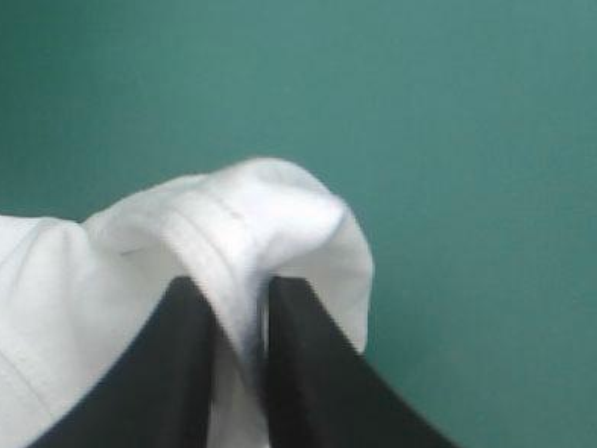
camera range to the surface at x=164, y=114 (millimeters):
218
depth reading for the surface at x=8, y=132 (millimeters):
215
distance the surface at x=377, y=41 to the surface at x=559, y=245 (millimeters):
77
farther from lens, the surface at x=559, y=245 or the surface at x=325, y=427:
surface at x=559, y=245
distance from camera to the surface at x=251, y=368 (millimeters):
112
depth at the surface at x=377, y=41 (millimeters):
222
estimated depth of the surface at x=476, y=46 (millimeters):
223
